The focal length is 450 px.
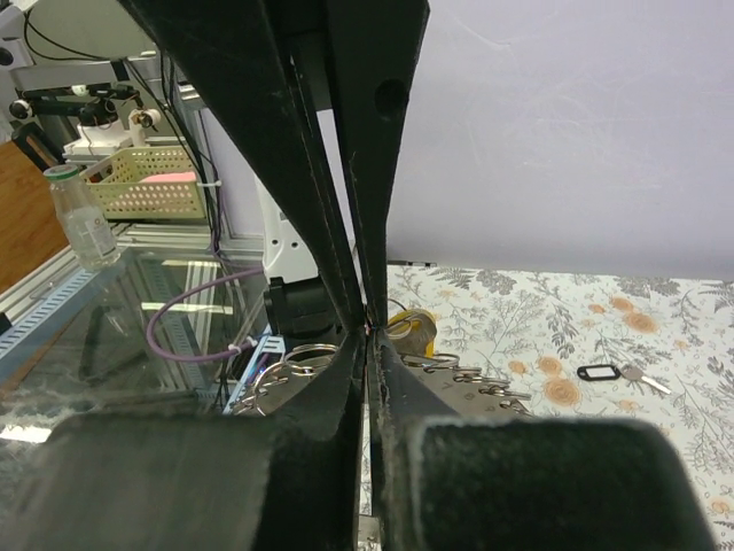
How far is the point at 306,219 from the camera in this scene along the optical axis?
0.117m

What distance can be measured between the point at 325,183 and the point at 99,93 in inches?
54.65

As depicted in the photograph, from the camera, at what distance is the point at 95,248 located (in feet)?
2.403

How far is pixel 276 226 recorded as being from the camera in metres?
0.416

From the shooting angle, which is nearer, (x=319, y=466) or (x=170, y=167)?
(x=319, y=466)

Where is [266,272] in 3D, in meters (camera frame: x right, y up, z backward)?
(-0.100, 0.008, -0.430)

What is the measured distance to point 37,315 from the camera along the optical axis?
2.156ft

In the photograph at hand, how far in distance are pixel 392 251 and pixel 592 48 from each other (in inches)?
16.41

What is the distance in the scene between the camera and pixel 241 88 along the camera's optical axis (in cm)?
8.9

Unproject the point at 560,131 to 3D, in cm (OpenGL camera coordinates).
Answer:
(27.1, 21.4, -63.9)

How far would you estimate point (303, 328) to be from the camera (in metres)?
0.456

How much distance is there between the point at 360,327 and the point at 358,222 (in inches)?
1.53

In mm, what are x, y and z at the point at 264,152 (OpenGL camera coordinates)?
(-24, 29, -102)

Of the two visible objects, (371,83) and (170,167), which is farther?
(170,167)

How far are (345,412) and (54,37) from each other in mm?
2853

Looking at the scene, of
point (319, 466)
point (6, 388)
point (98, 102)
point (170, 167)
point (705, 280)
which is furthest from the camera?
point (98, 102)

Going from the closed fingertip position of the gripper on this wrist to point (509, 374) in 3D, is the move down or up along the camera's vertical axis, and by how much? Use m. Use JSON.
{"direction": "down", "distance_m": 0.091}

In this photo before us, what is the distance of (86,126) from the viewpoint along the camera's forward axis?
3.898 ft

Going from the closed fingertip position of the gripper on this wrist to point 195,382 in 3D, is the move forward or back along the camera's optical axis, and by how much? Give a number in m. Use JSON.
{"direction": "forward", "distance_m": 0.394}

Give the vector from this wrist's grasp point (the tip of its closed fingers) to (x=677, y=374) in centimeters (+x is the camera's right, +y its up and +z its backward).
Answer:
(35.4, -9.0, -36.3)

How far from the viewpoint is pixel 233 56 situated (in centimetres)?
8.3

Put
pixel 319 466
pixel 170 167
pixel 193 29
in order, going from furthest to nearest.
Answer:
pixel 170 167 → pixel 193 29 → pixel 319 466

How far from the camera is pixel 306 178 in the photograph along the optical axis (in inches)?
4.29

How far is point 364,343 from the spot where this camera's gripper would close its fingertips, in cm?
2.1

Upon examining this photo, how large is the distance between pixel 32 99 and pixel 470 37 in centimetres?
128.1

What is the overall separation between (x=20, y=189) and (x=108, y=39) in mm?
832
